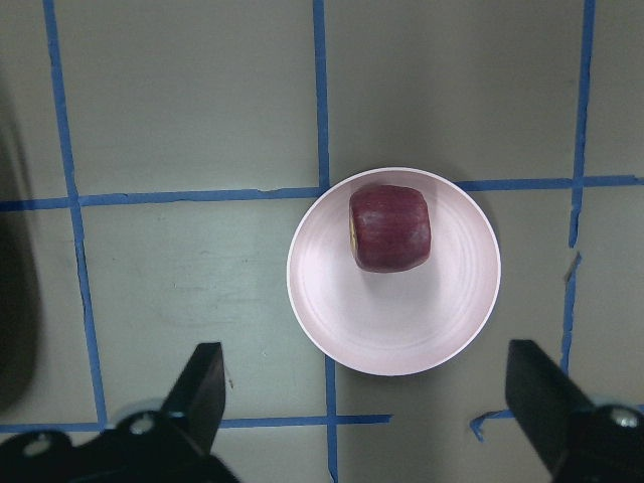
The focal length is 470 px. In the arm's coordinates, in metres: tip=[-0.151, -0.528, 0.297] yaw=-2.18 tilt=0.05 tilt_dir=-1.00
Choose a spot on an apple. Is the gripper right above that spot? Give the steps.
Apple: pixel (387, 215)
Going straight down, the gripper lands at: (343, 231)
Offset right in the image ~ 0.035 m
Offset up in the image ~ 0.022 m
Image right, in the arm's axes = (cos(yaw), sin(yaw)) = (cos(-2.18), sin(-2.18)) = (-0.572, -0.820)
Image up, in the arm's axes = (-sin(yaw), cos(yaw)) = (0.820, -0.572)
Move = offset right * image right + offset up * image up = 0.035 * (-0.572, -0.820) + 0.022 * (0.820, -0.572) = (-0.002, -0.041) m
Target = tip + move = (-0.151, -0.528) + (-0.002, -0.041) = (-0.153, -0.569) m
Distance to move = sqrt((-0.002)**2 + (-0.041)**2) = 0.041 m
Lined up (within 0.02 m)? 0.041 >= 0.02, so no
